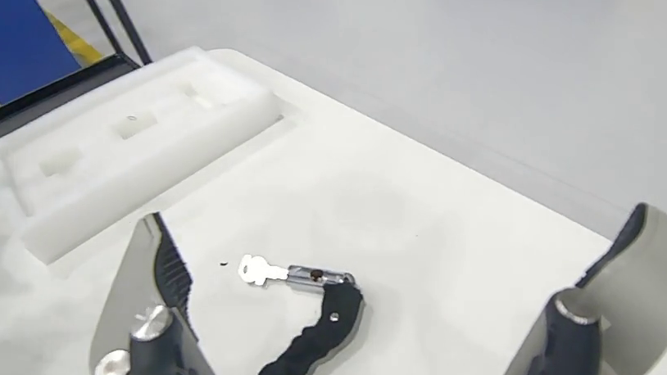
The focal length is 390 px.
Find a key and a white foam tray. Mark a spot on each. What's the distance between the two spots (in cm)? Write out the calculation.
Key: pixel (255, 270), depth: about 35.0 cm
White foam tray: pixel (94, 159), depth: about 42.9 cm
Offset across the image: about 22.9 cm
Depth offset = 42.9 - 35.0 = 7.9 cm
Straight-line distance = sqrt(offset across the image^2 + depth offset^2) = sqrt(22.9^2 + 7.9^2) = 24.2 cm
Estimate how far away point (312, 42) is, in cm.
205.9
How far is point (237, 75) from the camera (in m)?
0.49
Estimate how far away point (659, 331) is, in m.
0.08
